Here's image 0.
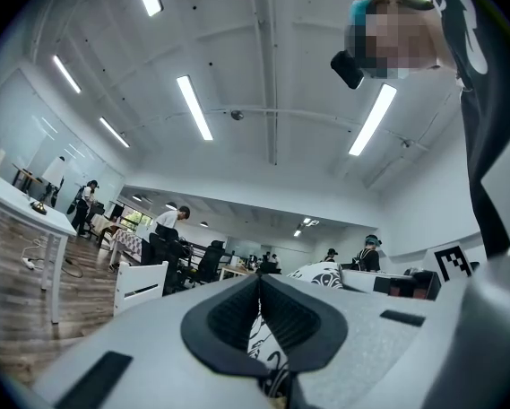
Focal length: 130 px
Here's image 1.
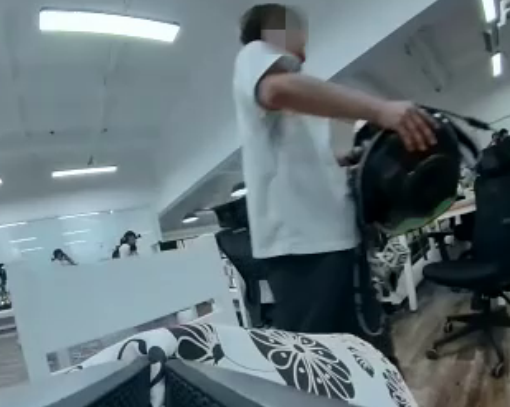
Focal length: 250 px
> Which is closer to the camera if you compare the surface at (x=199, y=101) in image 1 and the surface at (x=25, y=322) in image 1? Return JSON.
{"result": "surface at (x=25, y=322) in image 1"}
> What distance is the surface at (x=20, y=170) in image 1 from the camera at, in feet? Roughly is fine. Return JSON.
{"result_ft": 12}
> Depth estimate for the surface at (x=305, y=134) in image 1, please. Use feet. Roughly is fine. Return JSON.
{"result_ft": 2}
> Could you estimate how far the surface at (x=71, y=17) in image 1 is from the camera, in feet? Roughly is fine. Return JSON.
{"result_ft": 4}
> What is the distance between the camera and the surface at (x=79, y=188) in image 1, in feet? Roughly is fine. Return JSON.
{"result_ft": 15}
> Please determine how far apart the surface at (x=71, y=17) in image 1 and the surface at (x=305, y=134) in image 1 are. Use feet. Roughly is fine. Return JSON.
{"result_ft": 7}
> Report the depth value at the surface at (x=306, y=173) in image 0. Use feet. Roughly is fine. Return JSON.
{"result_ft": 11}
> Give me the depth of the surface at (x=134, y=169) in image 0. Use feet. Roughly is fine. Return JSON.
{"result_ft": 14}
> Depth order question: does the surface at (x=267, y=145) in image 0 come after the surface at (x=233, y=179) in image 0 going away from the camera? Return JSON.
{"result": false}
